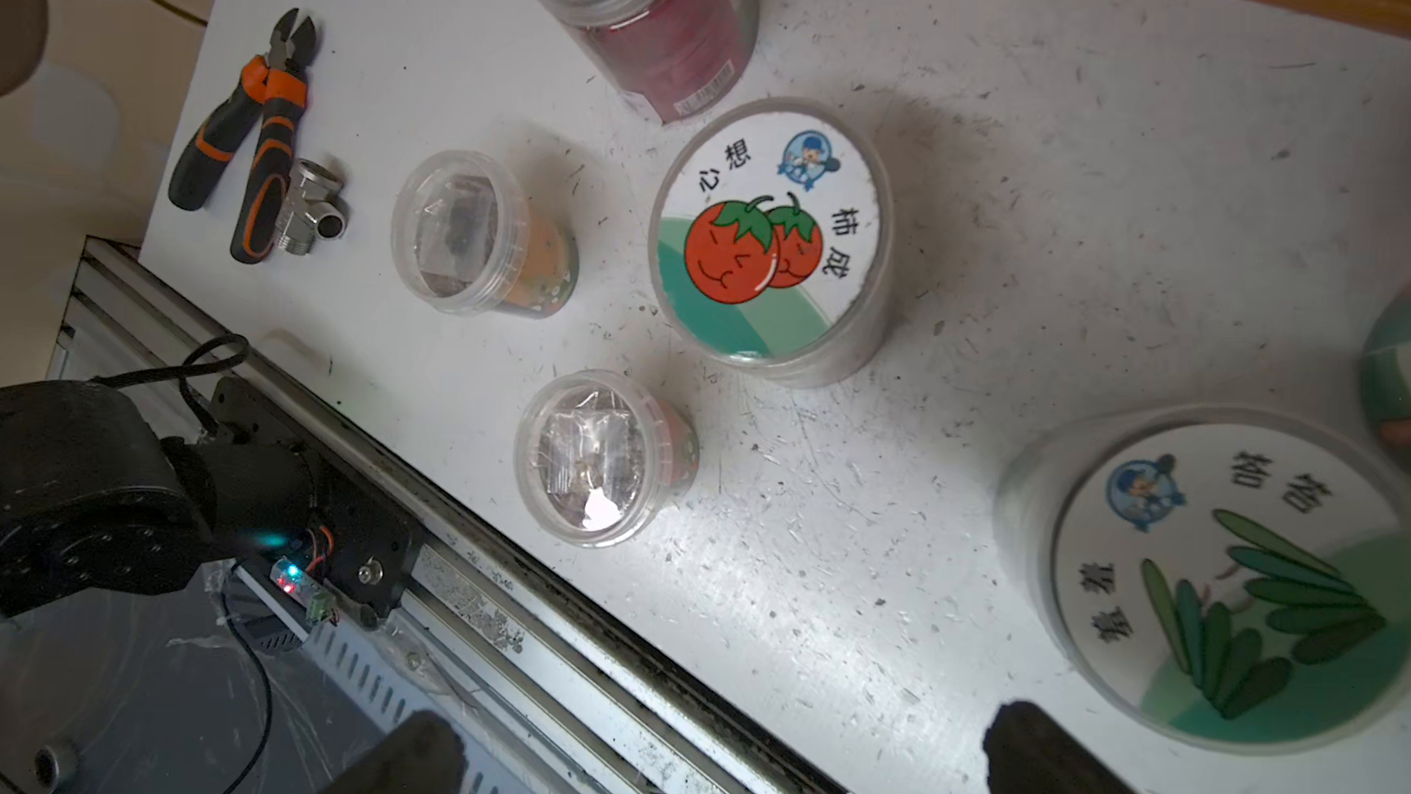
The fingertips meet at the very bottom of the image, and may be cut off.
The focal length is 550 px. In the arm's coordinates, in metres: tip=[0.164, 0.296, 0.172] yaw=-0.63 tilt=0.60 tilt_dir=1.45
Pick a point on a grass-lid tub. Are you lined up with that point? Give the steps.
Grass-lid tub: at (1237, 579)
Going straight down, the gripper lands at: (826, 569)
Error right in the image ≈ 0.113 m
Error up in the image ≈ 0.020 m
Image right, in the arm's axes = (cos(yaw), sin(yaw)) = (cos(-0.63), sin(-0.63)) = (0.808, -0.589)
Image up, in the arm's axes = (-sin(yaw), cos(yaw)) = (0.589, 0.808)
Move = error right · image right + error up · image up = 0.113 · (0.808, -0.589) + 0.020 · (0.589, 0.808) = (0.103, -0.050) m
Target = tip + move = (0.164, 0.296) + (0.103, -0.050) = (0.267, 0.246) m
Length of the move = √(0.103² + (-0.050)²) = 0.114 m
Lined up (within 0.02 m)? 0.114 ≥ 0.02, so no
